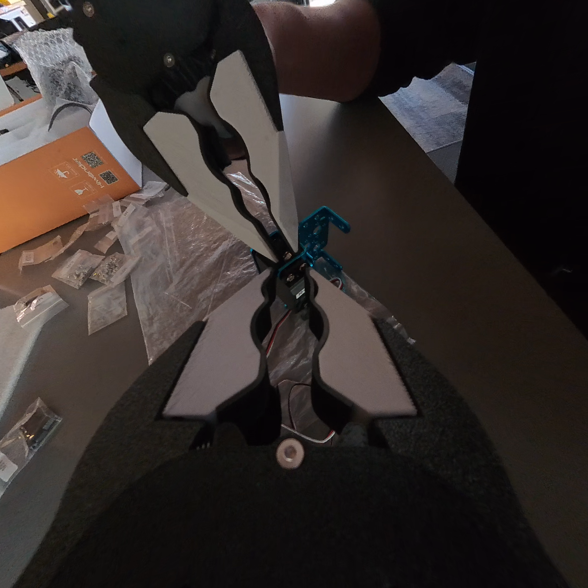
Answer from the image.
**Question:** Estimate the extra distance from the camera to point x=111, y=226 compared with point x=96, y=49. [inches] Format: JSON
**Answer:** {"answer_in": 8.0}

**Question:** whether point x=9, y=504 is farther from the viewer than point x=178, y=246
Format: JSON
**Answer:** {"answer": false}

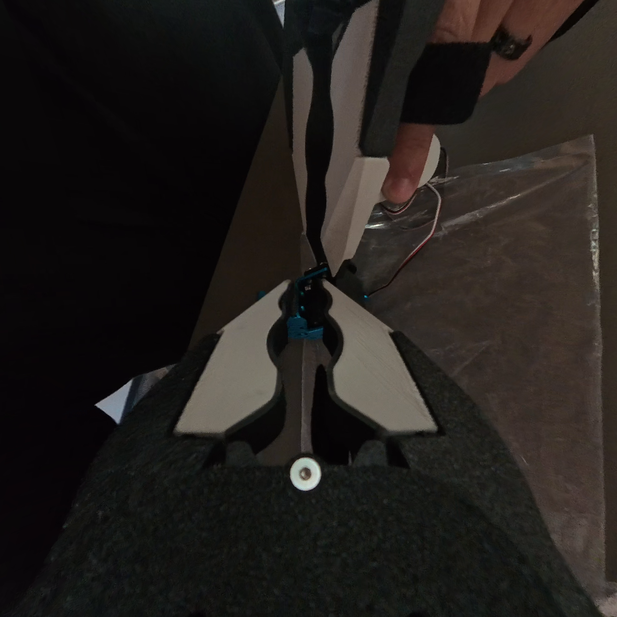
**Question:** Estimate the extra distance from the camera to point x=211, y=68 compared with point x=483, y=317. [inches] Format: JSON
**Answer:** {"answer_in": 1.9}

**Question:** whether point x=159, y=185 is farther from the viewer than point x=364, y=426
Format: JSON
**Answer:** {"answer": true}

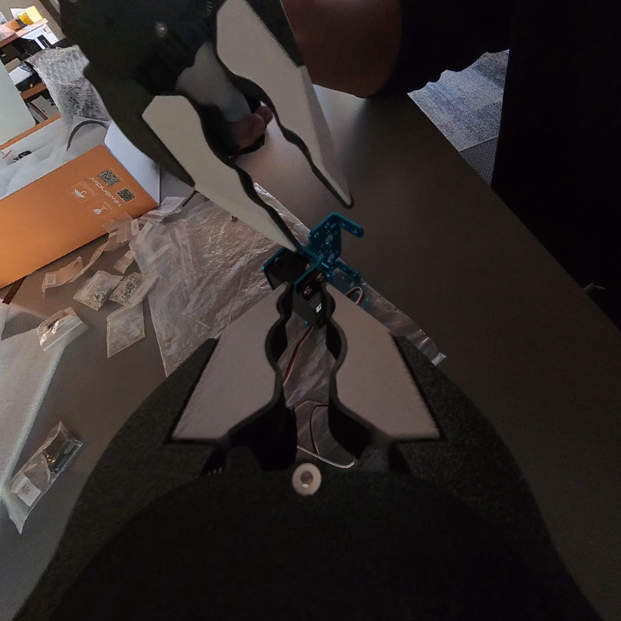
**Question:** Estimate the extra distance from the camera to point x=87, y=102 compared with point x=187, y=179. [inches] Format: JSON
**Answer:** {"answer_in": 11.4}

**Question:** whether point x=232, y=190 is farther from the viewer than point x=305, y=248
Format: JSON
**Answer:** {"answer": false}

